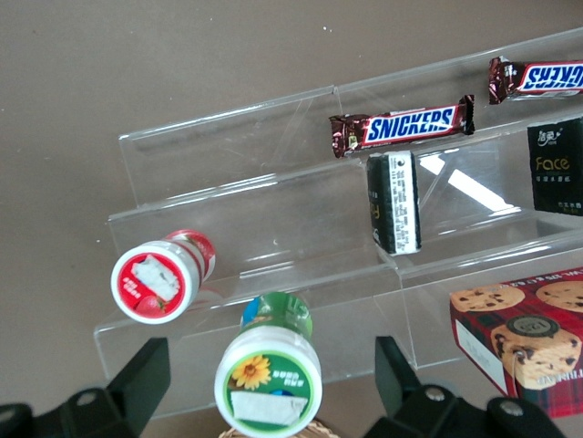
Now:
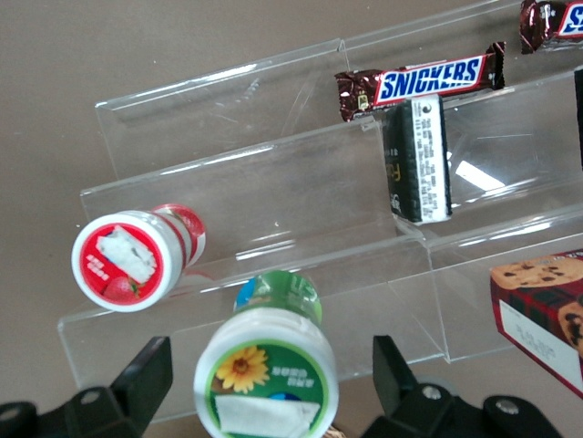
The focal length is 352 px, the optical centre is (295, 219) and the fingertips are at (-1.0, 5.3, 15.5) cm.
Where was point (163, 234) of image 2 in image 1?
[185, 262]
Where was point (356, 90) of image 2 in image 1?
[347, 132]
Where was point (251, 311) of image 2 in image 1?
[257, 328]
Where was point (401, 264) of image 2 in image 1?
[378, 288]
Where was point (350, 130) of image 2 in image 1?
[340, 170]
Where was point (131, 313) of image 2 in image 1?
[158, 325]
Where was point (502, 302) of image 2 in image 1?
[457, 321]
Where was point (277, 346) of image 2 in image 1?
[277, 356]
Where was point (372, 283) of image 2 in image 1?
[354, 302]
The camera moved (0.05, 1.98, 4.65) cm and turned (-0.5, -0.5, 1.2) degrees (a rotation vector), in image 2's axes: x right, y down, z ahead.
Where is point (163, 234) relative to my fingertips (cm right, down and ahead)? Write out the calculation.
Match in image 1: (185, 262)
Lens distortion: small
Corrected for the turn = (185, 262) rotated by (0.5, 0.5, -1.2) degrees = (189, 261)
Shift in y = 261 - 234 = 27 px
Pixels from centre = 261 - 219 = 42 px
Depth = (focal length · move down - pixels from centre · move ahead) / shift = (352 · 1.98 - 42 · 4.65) / 27 = (696.96 - 195.3) / 27 = 501.66 / 27 = 18.6 cm
Right of the camera = (x - centre x) · depth / focal length = (163 - 295) · 18.6 / 352 = -7.0 cm
Down from the camera = (y - centre y) · depth / focal length = (234 - 219) · 18.6 / 352 = 0.8 cm
Offset = (right, down, depth) - fingertips = (-7.0, 0.8, 18.6) - (-1.0, 5.3, 15.5) = (-6.0, -4.5, 3.1) cm
Between the fingers? no
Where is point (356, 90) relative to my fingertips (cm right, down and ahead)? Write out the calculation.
Match in image 1: (347, 132)
Lens distortion: small
Corrected for the turn = (347, 132) rotated by (0.5, 0.5, -1.2) degrees = (348, 128)
Shift in y = 128 - 90 = 38 px
Pixels from centre = 128 - 219 = -91 px
Depth = (focal length · move down - pixels from centre · move ahead) / shift = (352 · 1.98 - (-91) · 4.65) / 38 = (696.96 - (-423.15)) / 38 = 1120.11 / 38 = 29.5 cm
Right of the camera = (x - centre x) · depth / focal length = (356 - 295) · 29.5 / 352 = 5.1 cm
Down from the camera = (y - centre y) · depth / focal length = (90 - 219) · 29.5 / 352 = -10.8 cm
Offset = (right, down, depth) - fingertips = (5.1, -10.8, 29.5) - (-1.0, 5.3, 15.5) = (6.1, -16.1, 14.0) cm
Between the fingers? no
